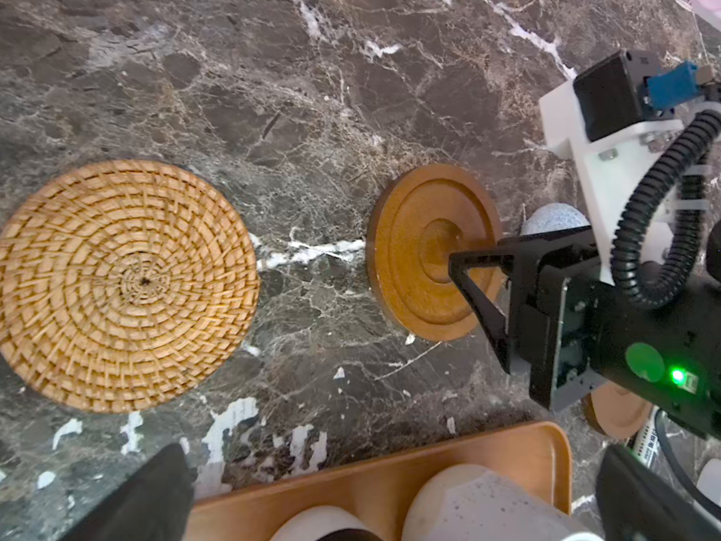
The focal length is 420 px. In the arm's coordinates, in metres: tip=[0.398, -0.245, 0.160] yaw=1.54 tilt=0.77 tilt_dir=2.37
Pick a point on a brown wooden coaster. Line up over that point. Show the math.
Brown wooden coaster: pixel (435, 215)
Spot straight below the gripper: (237, 351)
Offset right in the image ≈ 0.121 m
Offset up in the image ≈ 0.072 m
Image right, in the arm's axes = (cos(yaw), sin(yaw)) = (cos(1.54), sin(1.54)) = (0.031, 1.000)
Image up, in the arm's axes = (-sin(yaw), cos(yaw)) = (-1.000, 0.031)
Move = offset right × image right + offset up × image up = 0.121 × (0.031, 1.000) + 0.072 × (-1.000, 0.031) = (-0.068, 0.123) m
Target = tip + move = (0.398, -0.245) + (-0.068, 0.123) = (0.330, -0.122) m
Distance to move = √((-0.068)² + 0.123²) = 0.141 m
Lined up to begin with (within 0.02 m)? 0.141 ≥ 0.02, so no
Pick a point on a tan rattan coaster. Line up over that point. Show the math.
Tan rattan coaster: pixel (120, 275)
Spot straight below the gripper: (237, 351)
Offset right in the image ≈ -0.053 m
Offset up in the image ≈ 0.038 m
Image right, in the arm's axes = (cos(yaw), sin(yaw)) = (cos(1.54), sin(1.54)) = (0.031, 1.000)
Image up, in the arm's axes = (-sin(yaw), cos(yaw)) = (-1.000, 0.031)
Move = offset right × image right + offset up × image up = -0.053 × (0.031, 1.000) + 0.038 × (-1.000, 0.031) = (-0.040, -0.052) m
Target = tip + move = (0.398, -0.245) + (-0.040, -0.052) = (0.358, -0.297) m
Distance to move = √((-0.040)² + (-0.052)²) = 0.066 m
Lined up to begin with (within 0.02 m)? 0.066 ≥ 0.02, so no
